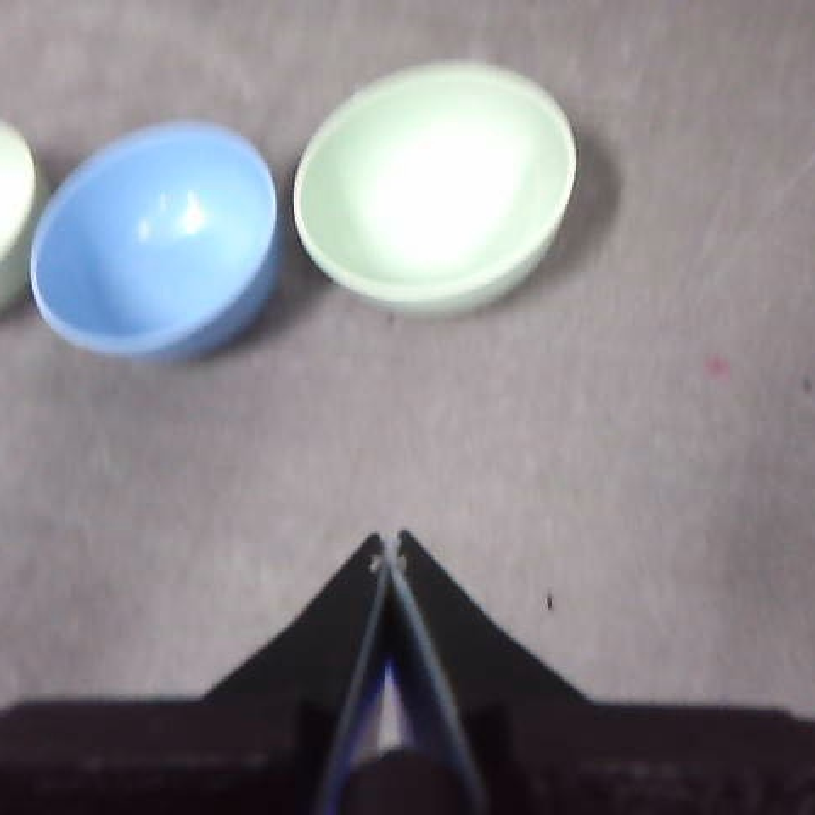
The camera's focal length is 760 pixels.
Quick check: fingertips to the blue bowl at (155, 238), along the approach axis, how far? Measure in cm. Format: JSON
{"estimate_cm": 33.5}

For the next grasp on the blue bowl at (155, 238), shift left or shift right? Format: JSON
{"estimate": "left"}

